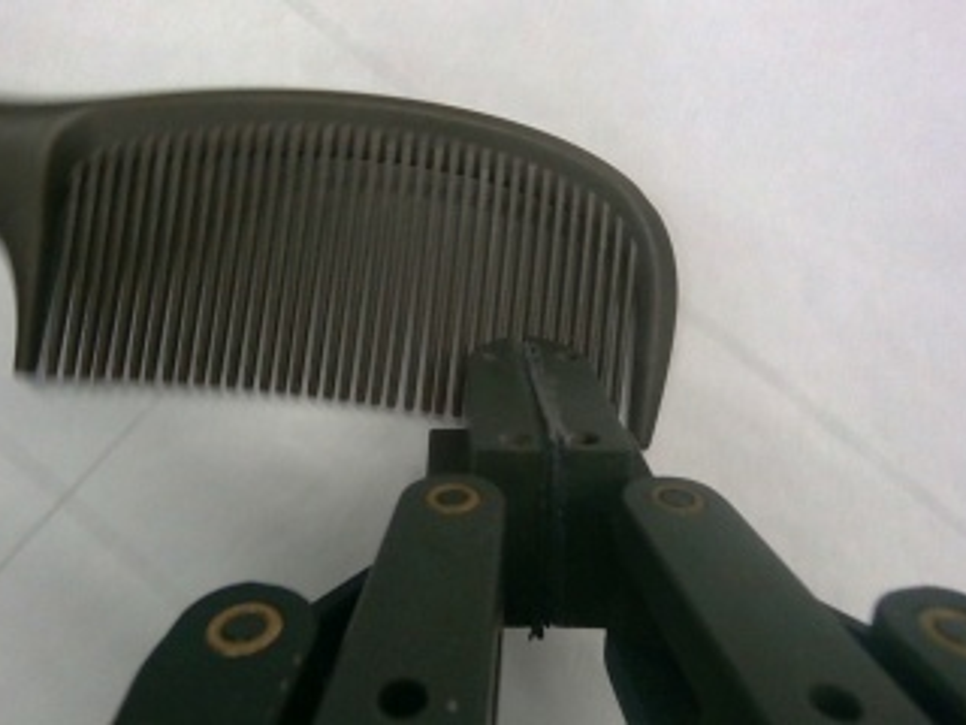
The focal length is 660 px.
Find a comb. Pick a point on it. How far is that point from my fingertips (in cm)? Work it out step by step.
Where the fingertips would meet: pixel (512, 412), depth ≈ 11.2 cm
Comb: pixel (285, 243), depth ≈ 9.9 cm
Ahead = object depth − fingertip depth = 9.9 − 11.2 = -1.3 cm
Right of the fingertips ≈ -3.5 cm
Down from the fingertips ≈ -2.7 cm
Straight-line distance = √(ahead² + right² + down²) = √((-1.3)² + (-3.5)² + (-2.7)²) = 4.6 cm
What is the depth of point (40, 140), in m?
0.098
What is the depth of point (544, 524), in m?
0.074
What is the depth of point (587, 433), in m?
0.077
